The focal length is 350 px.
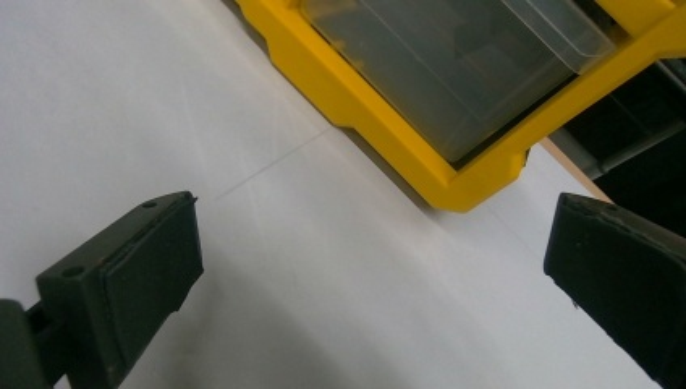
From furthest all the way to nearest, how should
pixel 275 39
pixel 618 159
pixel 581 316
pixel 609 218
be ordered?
1. pixel 618 159
2. pixel 581 316
3. pixel 275 39
4. pixel 609 218

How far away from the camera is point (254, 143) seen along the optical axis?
0.510ft

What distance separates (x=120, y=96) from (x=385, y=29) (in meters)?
0.113

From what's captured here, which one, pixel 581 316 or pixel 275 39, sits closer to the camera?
pixel 275 39

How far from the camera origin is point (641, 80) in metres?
1.198

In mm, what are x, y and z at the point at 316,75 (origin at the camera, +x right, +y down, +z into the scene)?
(-13, -59, 175)

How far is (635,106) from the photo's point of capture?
4.063 feet

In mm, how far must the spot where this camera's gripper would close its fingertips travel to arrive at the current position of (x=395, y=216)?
66

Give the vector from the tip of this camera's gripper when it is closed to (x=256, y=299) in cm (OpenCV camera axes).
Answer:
(-3.8, 2.9, 0.7)

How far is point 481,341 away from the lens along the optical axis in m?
0.161

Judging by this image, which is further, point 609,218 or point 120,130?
point 120,130

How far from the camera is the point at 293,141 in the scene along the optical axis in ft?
0.550

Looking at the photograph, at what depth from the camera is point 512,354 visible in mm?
166

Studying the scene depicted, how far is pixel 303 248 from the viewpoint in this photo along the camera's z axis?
139 mm

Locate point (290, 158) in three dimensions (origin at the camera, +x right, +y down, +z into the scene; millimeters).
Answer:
(-24, -17, 161)

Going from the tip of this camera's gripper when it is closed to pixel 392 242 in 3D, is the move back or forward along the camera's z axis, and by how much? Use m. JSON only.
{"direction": "forward", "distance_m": 0.053}

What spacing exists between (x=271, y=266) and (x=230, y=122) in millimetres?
68

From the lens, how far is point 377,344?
0.437ft

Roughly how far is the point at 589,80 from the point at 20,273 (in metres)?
0.181

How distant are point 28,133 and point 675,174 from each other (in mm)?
1715

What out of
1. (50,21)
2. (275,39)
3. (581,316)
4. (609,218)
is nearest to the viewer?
(609,218)

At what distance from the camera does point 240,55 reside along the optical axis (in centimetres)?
18.0

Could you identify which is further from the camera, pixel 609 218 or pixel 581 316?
pixel 581 316

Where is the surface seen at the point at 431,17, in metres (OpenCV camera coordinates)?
(0.037, -0.073, 0.145)

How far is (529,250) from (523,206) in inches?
1.49

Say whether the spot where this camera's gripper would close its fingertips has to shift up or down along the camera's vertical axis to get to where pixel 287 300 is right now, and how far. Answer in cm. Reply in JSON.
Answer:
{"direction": "down", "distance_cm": 3.1}

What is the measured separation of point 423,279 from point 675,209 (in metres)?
1.599
